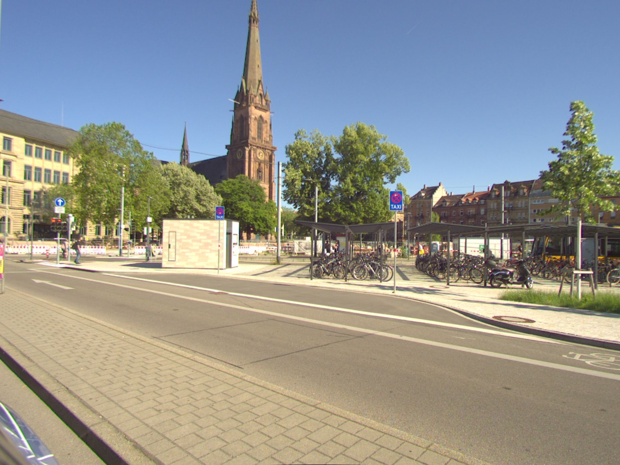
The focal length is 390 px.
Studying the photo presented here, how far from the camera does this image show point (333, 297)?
37.2ft

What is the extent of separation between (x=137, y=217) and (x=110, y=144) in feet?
40.7

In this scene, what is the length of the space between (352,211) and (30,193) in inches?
2282

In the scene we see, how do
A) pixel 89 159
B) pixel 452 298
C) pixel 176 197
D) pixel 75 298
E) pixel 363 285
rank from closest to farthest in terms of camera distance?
pixel 75 298 < pixel 452 298 < pixel 363 285 < pixel 89 159 < pixel 176 197

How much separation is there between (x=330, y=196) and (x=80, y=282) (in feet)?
146

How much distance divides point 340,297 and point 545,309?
17.6 feet

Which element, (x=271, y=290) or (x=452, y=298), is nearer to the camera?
(x=452, y=298)

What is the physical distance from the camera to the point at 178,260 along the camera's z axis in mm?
22542

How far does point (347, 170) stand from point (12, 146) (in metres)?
57.4

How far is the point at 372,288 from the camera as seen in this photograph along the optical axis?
45.6 feet

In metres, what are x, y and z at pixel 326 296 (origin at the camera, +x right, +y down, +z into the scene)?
(0.51, 1.87, 11.61)

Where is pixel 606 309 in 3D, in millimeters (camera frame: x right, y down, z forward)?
(7507, 1904, 9591)

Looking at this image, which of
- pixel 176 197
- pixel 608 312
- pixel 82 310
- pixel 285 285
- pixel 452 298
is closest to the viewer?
pixel 82 310

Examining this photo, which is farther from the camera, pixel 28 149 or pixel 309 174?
pixel 28 149

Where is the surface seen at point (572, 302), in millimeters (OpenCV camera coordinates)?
(7249, 1880, 10485)

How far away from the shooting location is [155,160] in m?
68.1

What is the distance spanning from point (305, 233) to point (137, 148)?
3152 cm

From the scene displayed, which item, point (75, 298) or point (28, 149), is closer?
point (75, 298)

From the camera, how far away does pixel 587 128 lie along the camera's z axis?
11220 mm

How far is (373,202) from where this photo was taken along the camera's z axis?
6137 cm

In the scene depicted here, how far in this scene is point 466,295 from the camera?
12.9 metres

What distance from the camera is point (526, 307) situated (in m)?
9.86

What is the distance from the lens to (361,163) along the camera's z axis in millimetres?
67993
